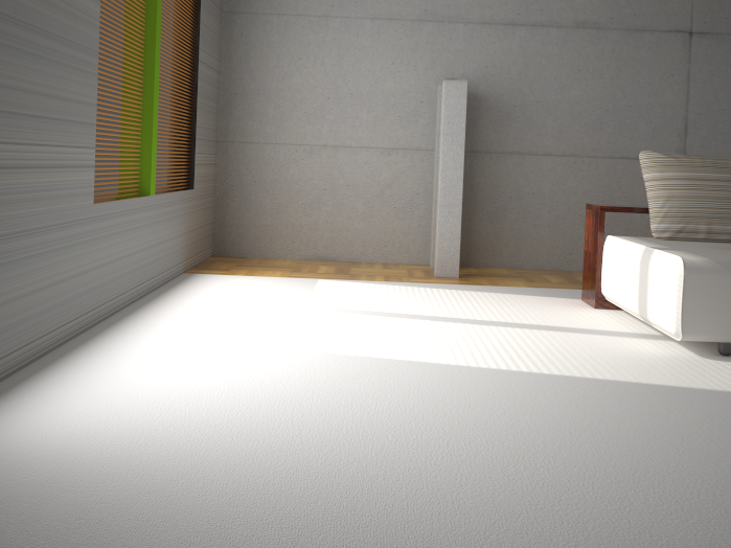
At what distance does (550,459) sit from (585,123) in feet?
20.0

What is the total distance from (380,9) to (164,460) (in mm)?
6432

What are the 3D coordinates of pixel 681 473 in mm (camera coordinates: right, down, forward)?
(1006, 631, 3003)

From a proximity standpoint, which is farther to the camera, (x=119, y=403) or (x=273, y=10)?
(x=273, y=10)

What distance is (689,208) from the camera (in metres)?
6.07

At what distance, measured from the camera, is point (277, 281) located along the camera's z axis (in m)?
7.17

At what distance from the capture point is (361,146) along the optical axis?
342 inches

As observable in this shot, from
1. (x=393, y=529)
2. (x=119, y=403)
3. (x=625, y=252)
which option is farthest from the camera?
(x=625, y=252)

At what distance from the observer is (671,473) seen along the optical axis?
3.00 m

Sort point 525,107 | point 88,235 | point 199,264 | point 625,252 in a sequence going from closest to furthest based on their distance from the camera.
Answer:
point 88,235
point 625,252
point 199,264
point 525,107

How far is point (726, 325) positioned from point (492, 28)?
4.57 meters

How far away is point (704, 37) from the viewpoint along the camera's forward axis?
28.1 ft

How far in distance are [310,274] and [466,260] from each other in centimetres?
181

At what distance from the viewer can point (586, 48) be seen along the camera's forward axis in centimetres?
857

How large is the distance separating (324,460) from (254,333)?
7.02 feet

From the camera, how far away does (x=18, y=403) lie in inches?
138

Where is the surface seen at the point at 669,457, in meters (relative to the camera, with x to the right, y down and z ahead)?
(1.02, 0.61, 3.16)

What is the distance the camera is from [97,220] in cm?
499

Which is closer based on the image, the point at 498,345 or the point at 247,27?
the point at 498,345

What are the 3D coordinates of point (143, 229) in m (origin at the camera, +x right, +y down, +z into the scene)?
(-1.44, -0.29, 6.03)

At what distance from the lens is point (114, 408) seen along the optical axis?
3.49 metres

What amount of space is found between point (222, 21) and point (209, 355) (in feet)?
16.3

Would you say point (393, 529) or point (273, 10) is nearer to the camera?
point (393, 529)
